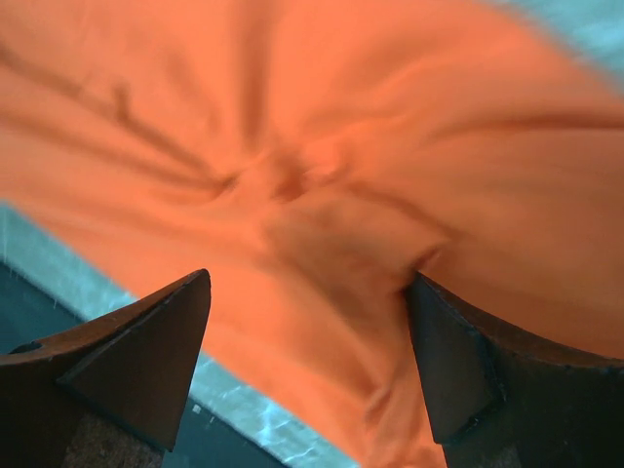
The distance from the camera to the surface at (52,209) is 24 cm.
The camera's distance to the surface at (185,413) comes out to 28 cm.
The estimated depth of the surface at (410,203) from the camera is 15 cm.
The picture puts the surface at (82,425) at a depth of 7 cm.
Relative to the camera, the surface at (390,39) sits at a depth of 13 cm.
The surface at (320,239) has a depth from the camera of 17 cm.
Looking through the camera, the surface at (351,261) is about 17 cm away.
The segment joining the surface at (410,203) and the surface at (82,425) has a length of 12 cm.
